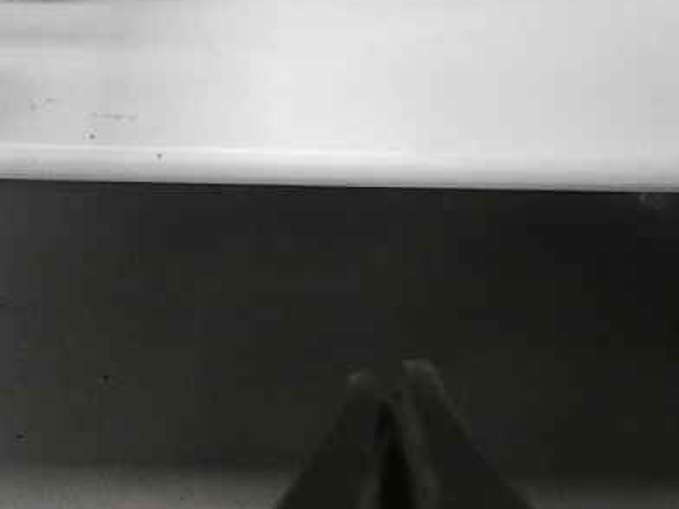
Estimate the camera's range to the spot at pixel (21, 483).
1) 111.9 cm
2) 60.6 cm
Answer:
1
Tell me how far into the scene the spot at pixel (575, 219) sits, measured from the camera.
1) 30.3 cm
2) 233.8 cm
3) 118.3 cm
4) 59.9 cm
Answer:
3
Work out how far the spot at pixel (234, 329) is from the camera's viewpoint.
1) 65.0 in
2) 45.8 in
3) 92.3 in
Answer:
2
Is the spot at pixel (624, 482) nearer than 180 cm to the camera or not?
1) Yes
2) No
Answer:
1
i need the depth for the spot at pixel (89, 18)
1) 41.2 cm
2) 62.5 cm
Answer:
1
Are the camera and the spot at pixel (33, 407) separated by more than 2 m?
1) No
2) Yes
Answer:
1
